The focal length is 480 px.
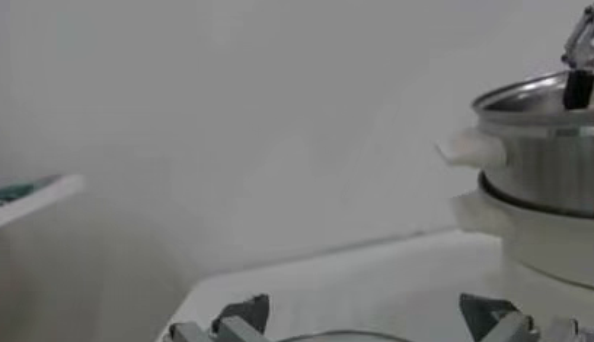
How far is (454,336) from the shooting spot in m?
0.452

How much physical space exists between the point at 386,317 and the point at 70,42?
23.04 inches

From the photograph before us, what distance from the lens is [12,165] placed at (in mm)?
777

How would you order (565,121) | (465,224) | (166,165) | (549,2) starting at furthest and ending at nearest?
(166,165)
(549,2)
(465,224)
(565,121)

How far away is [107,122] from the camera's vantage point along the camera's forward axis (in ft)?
2.445

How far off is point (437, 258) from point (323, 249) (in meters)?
0.189

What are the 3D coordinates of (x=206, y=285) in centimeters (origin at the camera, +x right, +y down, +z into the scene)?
(-13.7, 17.5, 73.7)

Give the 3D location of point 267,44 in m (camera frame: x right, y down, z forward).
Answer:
(-0.041, -0.179, 0.692)

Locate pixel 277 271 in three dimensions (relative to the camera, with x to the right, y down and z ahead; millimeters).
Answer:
(-29, 152, 726)

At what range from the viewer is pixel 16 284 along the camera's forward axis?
823 millimetres

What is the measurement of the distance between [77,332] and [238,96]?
19.30 inches

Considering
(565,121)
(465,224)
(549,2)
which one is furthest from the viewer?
(549,2)

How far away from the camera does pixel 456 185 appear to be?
2.313 feet

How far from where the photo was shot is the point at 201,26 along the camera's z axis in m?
0.698

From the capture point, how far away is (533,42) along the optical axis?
0.646 meters

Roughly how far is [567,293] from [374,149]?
40.3 cm

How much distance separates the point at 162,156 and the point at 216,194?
9.8 centimetres

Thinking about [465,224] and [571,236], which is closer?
[571,236]

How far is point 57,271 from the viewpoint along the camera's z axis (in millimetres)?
809

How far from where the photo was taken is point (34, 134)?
0.762 m

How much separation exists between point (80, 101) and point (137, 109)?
85mm

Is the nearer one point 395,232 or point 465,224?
point 465,224

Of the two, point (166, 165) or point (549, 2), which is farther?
point (166, 165)
